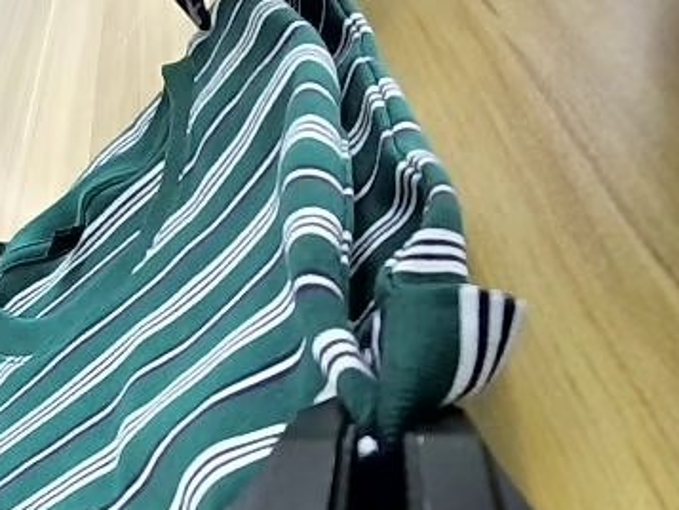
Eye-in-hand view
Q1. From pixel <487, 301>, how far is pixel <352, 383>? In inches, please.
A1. approximately 1.0 inches

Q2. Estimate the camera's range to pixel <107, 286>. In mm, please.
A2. approximately 224 millimeters

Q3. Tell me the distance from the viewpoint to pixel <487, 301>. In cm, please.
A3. approximately 8.5 centimeters

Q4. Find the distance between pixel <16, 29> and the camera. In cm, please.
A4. approximately 52.8 centimeters

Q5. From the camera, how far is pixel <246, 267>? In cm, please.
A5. approximately 16.7 centimeters

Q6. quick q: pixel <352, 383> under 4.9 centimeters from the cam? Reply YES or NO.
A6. NO

